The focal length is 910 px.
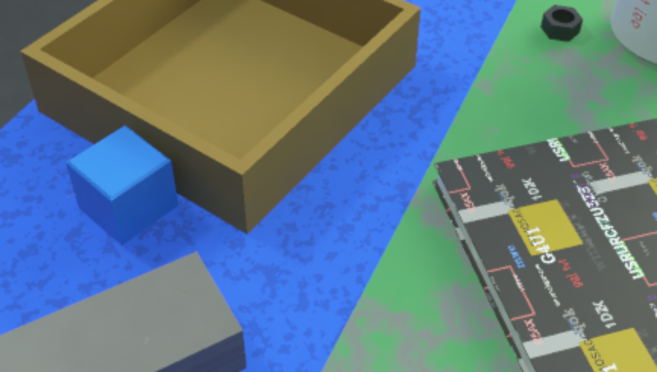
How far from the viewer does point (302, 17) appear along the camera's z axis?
509 mm

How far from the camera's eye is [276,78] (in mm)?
476

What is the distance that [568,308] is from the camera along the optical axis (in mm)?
368

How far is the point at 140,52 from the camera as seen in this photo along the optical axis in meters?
0.49

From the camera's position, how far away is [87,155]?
39.8cm

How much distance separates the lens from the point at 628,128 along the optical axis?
1.434 ft

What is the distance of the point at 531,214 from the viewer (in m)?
0.40

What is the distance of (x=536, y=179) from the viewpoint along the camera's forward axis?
16.31 inches
